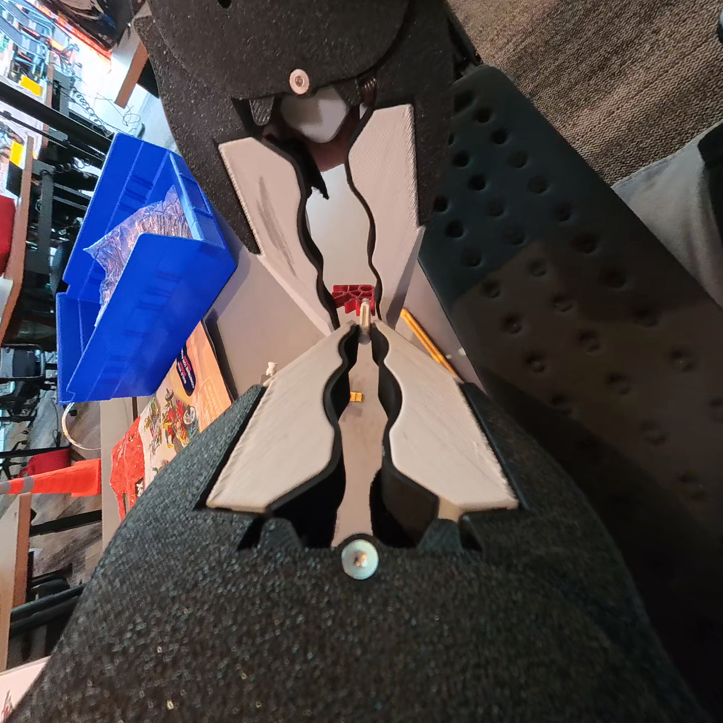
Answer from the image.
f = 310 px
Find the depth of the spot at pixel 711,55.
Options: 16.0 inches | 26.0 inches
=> 26.0 inches
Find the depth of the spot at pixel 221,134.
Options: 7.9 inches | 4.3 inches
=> 4.3 inches
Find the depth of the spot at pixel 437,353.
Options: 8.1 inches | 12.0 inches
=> 8.1 inches
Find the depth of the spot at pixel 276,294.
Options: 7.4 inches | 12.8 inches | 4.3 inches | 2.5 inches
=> 12.8 inches
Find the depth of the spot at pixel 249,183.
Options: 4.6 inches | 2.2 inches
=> 4.6 inches
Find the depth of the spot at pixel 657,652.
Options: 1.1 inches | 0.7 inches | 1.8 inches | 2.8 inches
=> 1.8 inches
